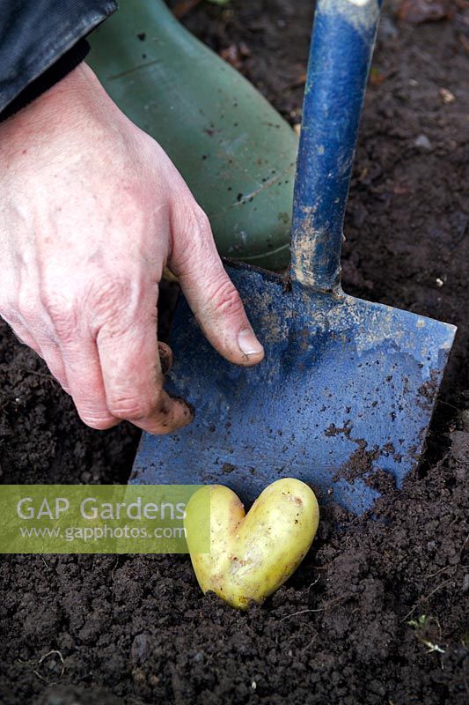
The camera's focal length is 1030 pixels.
Judging by eye, the heart shaped potato at 251,539 is 508 millimetres from the camera.
Judging by eye, the spot at 18,209 is 486 millimetres from the camera.
The distance of the spot at 76,208 from the heart shaped potato at 251,539 is about 181 millimetres.
From the viewpoint of this photo, the spot at 66,531 is 565 millimetres away.
The spot at 199,80 has a depth from the camera of 671 millimetres.
From the spot at 18,209 to the spot at 66,531 it is 184 millimetres.
The camera is separated from the spot at 76,208 by 474 millimetres.
